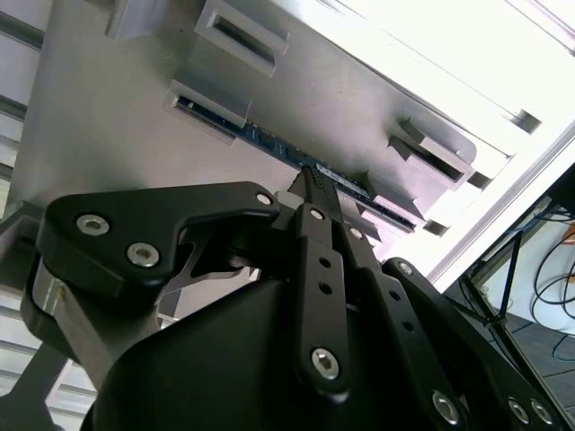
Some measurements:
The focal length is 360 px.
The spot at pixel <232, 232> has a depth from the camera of 11.1 cm.
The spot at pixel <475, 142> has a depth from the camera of 20.0 cm.
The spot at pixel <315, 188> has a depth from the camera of 15.2 cm.
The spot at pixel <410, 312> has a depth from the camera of 9.2 cm.
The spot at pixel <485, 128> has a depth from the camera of 19.6 cm.
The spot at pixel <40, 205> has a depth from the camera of 20.4 cm.
